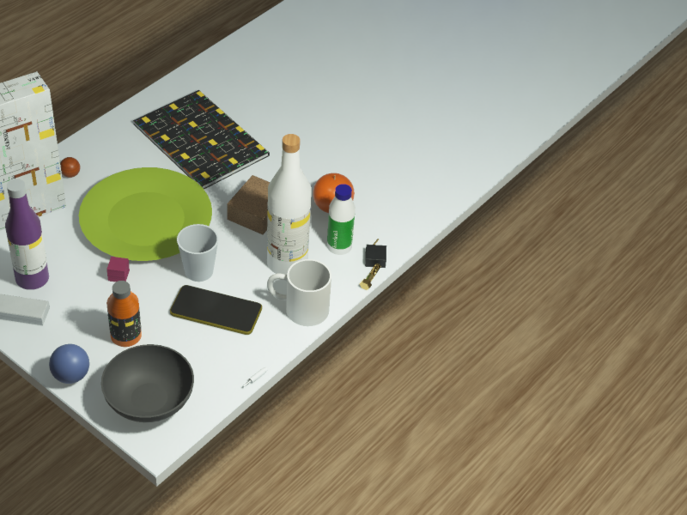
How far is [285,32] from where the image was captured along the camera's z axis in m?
2.908

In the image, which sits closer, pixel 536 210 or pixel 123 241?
pixel 123 241

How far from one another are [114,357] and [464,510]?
0.947m

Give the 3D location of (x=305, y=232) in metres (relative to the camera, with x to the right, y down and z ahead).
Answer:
(-0.068, -0.045, 2.349)

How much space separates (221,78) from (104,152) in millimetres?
325

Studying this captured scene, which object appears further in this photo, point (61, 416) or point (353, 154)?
point (61, 416)

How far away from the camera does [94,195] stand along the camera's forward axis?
98.69 inches

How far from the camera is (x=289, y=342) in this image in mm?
2308

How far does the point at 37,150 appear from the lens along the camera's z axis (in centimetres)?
237.1

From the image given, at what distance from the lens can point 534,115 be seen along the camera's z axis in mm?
2759

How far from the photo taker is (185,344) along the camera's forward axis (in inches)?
90.21

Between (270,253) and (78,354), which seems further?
(270,253)

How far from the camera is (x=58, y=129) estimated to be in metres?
3.544

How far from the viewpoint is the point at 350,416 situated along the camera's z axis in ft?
9.664

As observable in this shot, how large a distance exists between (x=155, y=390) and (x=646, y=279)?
4.980 feet

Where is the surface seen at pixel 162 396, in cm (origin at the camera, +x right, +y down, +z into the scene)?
(-30.2, 23.3, 220.7)

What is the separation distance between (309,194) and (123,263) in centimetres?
36.6
